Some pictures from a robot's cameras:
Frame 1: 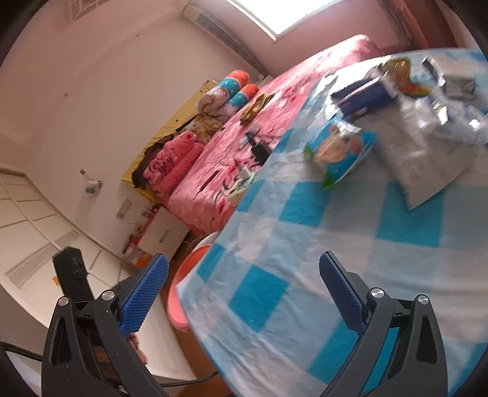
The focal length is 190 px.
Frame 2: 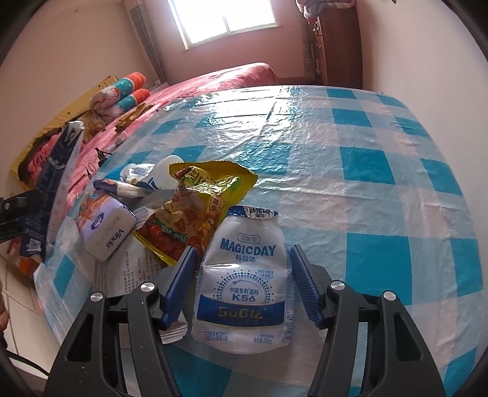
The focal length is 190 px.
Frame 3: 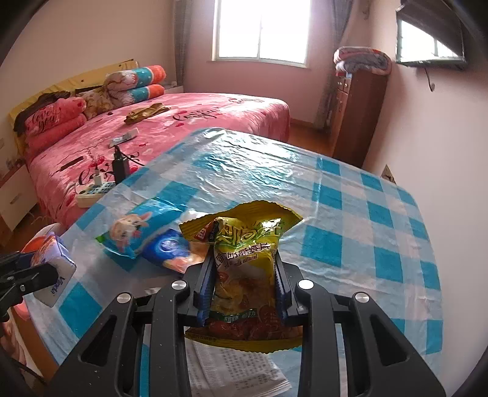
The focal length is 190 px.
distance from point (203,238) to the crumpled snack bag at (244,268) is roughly 3 cm
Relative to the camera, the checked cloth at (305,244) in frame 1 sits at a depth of 17 cm.
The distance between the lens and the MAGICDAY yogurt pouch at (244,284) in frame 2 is 10 cm.
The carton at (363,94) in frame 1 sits 15 cm from the camera.
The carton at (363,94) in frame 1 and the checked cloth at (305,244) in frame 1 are 17 cm apart.
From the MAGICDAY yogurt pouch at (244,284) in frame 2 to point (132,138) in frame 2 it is 39 cm.
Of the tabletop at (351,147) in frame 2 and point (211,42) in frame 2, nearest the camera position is the tabletop at (351,147) in frame 2.
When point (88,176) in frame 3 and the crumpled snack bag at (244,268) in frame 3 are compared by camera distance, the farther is point (88,176) in frame 3.
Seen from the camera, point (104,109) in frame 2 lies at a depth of 145 cm.
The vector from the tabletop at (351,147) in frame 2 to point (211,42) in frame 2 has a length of 287 cm.
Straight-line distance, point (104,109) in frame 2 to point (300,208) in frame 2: 231 cm.
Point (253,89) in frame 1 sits 197 cm from the camera.
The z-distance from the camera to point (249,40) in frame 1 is 217 cm.
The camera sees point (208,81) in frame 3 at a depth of 245 cm.
